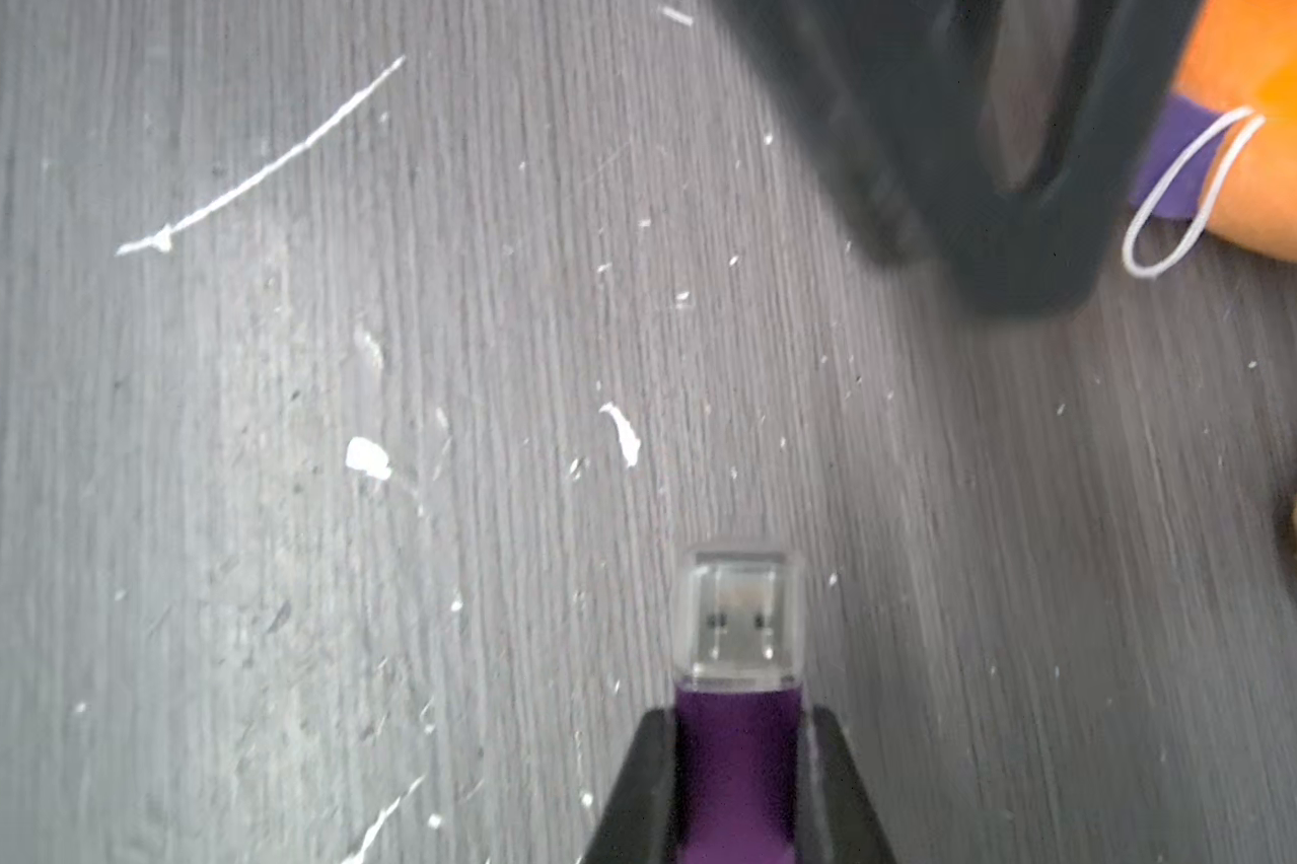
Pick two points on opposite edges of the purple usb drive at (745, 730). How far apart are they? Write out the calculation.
True size ≈ 1.6 cm
Endpoints: (678, 729), (798, 732)
Size in pixels = √((798 - 678)² + (732 - 729)²) = 120 px
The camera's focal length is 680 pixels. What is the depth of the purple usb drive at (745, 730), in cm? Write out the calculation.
Depth = focal length · true size / size in pixels = 680 · 1.6 / 120 = 9.1 cm
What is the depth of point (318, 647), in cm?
15.5
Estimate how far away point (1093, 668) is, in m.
0.187
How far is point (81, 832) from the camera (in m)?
0.141
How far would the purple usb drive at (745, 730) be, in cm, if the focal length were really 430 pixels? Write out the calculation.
Depth = focal length · true size / size in pixels = 430 · 1.6 / 120 = 5.7 cm
